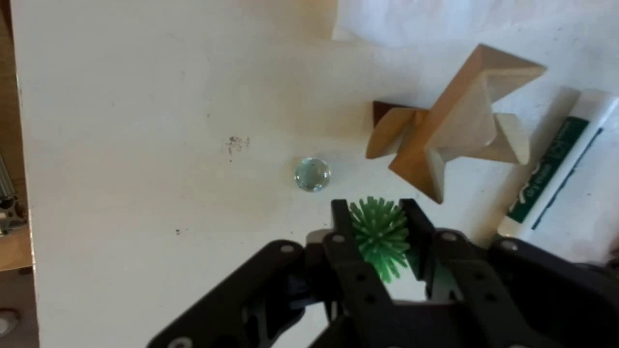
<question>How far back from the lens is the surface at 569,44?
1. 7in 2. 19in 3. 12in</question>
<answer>1</answer>
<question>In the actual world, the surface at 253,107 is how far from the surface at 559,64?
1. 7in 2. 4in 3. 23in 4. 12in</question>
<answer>1</answer>
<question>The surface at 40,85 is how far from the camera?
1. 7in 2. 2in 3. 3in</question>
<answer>1</answer>
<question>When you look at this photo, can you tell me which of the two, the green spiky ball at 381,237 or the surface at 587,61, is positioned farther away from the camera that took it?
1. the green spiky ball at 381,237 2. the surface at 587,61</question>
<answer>2</answer>
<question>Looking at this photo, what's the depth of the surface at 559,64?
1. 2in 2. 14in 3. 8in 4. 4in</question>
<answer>3</answer>
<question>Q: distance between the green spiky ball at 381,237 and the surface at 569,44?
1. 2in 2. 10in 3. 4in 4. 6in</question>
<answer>4</answer>
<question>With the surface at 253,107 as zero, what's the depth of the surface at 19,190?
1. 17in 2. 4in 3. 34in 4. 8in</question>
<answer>4</answer>
